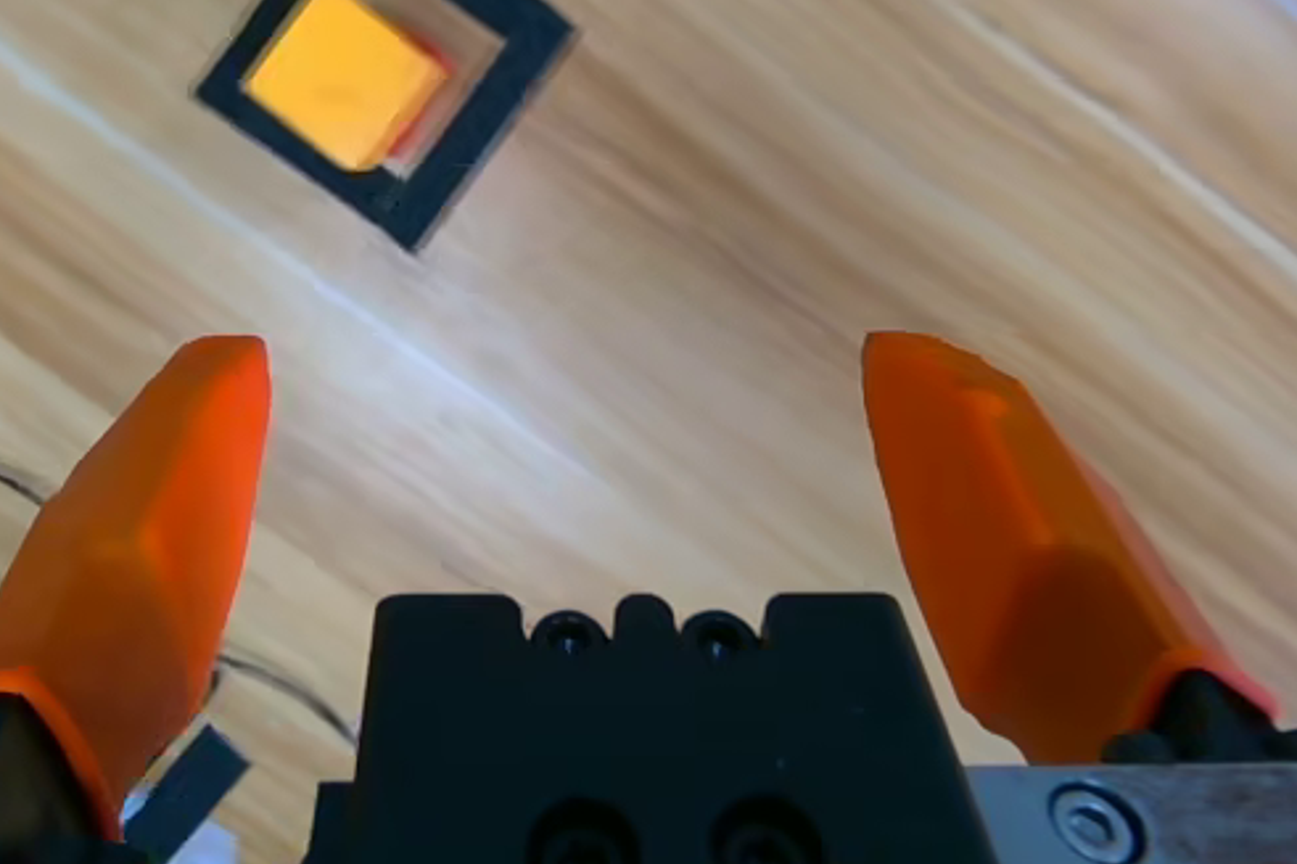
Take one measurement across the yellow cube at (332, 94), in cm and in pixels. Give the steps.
Real size ≈ 4.2 cm
Endpoints: (301, 136), (390, 21)
Apparent size = √((390 − 301)² + (136 − 21)²) = 145 px
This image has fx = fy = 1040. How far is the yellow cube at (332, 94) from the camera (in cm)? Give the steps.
Distance from the camera = focal length × real size / apparent size = 1040 × 4.2 / 145 = 30.1 cm
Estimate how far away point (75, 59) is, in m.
0.38
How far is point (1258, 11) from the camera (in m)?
0.36
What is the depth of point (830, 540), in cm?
39.3
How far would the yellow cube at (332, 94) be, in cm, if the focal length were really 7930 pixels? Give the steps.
Distance from the camera = focal length × real size / apparent size = 7930 × 4.2 / 145 = 229.7 cm
